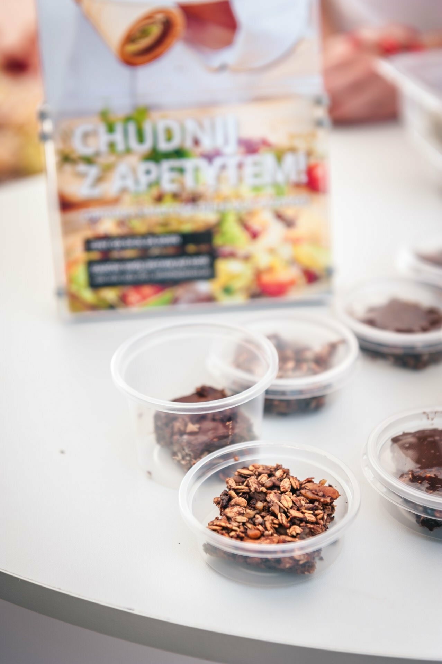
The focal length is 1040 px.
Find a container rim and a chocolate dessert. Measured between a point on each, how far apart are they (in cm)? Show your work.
Container rim: at (270, 548), depth ≈ 41.1 cm
Chocolate dessert: at (273, 514), depth ≈ 43.3 cm
Offset across the image ≈ 1.0 cm
Depth offset = 43.3 − 41.1 = 2.2 cm
Straight-line distance = √(offset across the image² + depth offset²) = √(1.0² + 2.2²) = 2.4 cm
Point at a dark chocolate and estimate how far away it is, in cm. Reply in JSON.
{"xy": [201, 427], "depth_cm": 48.0}
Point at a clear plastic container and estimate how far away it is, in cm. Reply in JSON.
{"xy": [267, 554], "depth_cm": 41.2}
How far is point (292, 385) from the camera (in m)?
0.525
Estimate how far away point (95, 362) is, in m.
0.588
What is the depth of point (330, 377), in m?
0.532
